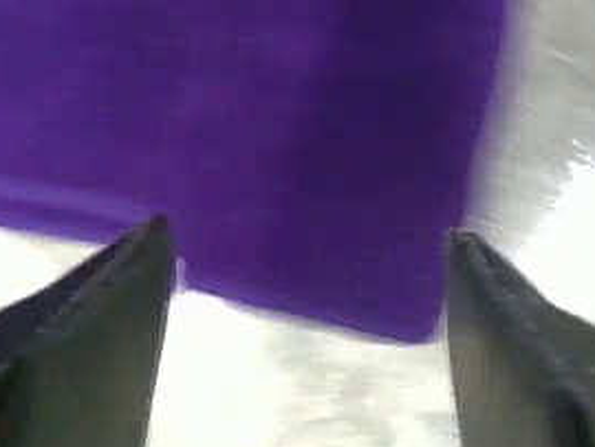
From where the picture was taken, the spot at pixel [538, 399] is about 8.3 cm away.
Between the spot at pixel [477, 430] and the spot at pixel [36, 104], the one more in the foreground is the spot at pixel [477, 430].
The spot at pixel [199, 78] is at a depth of 24.8 cm.
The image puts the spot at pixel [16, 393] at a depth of 8.5 cm.
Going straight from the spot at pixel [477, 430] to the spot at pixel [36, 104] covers 18.1 cm.
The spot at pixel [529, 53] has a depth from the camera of 23.8 cm.
